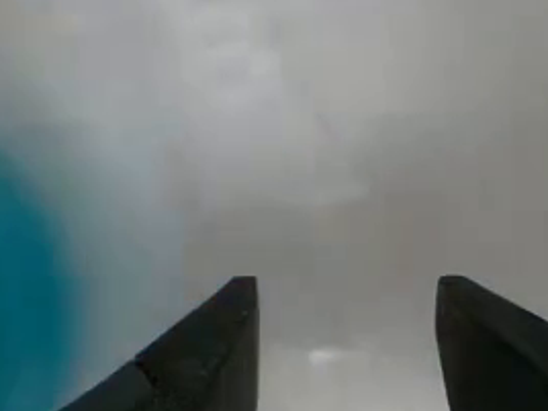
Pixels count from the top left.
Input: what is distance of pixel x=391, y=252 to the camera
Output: 14.0 centimetres
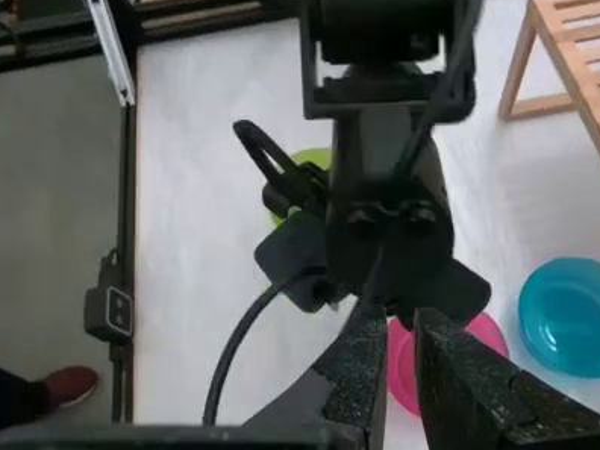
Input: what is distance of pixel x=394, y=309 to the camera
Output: 25.8 centimetres
